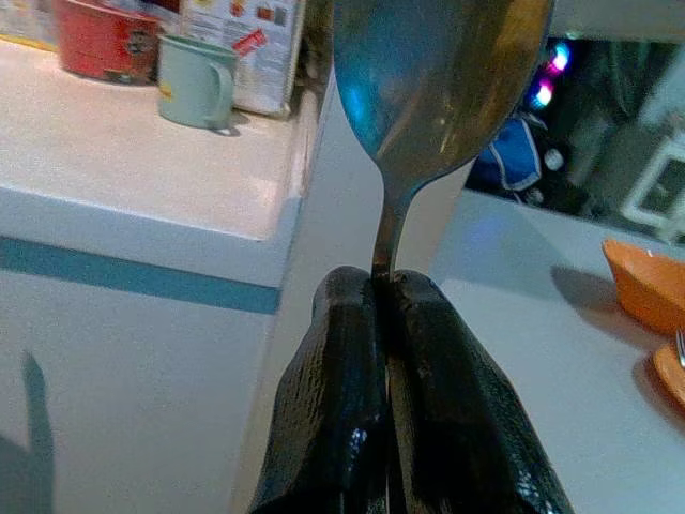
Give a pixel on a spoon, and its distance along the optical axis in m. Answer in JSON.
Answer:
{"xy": [439, 79], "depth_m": 0.095}

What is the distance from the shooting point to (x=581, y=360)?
16.66 inches

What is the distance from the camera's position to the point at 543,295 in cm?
53.5

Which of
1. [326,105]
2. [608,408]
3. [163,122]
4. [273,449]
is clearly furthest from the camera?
[163,122]

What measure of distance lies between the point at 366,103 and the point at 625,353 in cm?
48.3

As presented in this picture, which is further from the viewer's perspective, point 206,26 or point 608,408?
point 206,26

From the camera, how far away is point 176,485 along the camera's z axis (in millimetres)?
409

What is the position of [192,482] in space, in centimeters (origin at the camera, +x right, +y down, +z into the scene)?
(-14.3, 21.6, 40.8)

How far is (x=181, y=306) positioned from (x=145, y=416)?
0.12 metres

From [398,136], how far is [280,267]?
0.20 m

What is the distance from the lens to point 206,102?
0.46 metres

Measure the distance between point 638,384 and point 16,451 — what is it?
1.872ft

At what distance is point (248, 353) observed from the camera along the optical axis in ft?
1.11

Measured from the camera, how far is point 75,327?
1.048ft

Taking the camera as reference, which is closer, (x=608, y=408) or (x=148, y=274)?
(x=148, y=274)

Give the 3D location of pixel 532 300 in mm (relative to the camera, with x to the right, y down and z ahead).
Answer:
(223, 55, 511)

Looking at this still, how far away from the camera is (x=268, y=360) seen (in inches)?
13.40

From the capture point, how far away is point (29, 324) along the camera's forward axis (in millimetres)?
317
